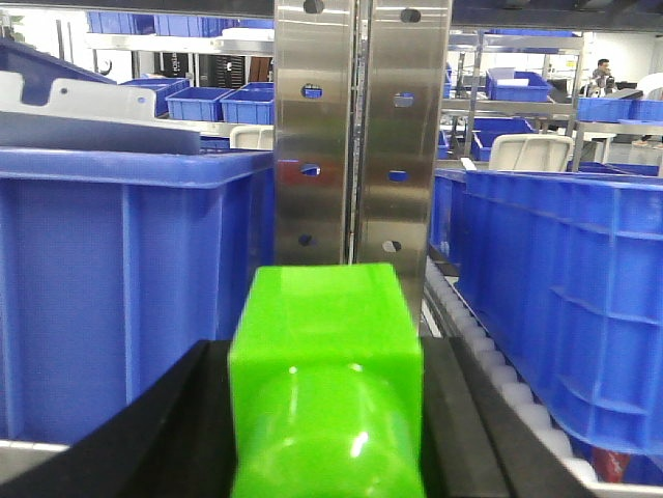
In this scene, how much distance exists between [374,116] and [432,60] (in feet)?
0.15

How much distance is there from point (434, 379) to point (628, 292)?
0.834ft

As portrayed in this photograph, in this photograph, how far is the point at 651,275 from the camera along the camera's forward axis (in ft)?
0.95

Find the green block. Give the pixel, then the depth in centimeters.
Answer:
(325, 322), 9.1 centimeters

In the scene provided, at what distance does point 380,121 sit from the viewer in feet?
1.02

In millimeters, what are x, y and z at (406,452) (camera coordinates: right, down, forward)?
(13, 34, 76)

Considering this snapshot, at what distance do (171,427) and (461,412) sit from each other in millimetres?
48

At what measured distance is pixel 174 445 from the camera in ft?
0.27

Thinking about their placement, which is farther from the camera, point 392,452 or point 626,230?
point 626,230

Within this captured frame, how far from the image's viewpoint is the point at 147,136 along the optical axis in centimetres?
26.7

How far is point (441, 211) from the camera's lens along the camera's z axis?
787 mm

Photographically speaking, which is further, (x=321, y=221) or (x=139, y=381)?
(x=321, y=221)

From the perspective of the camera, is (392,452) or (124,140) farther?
(124,140)

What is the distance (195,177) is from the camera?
246mm

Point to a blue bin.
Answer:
(113, 269)

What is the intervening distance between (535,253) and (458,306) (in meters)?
0.21

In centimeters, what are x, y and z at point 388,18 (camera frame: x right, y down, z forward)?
(4.0, -12.0, 29.7)

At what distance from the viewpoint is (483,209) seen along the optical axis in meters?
0.55

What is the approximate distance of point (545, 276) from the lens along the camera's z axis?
1.240ft
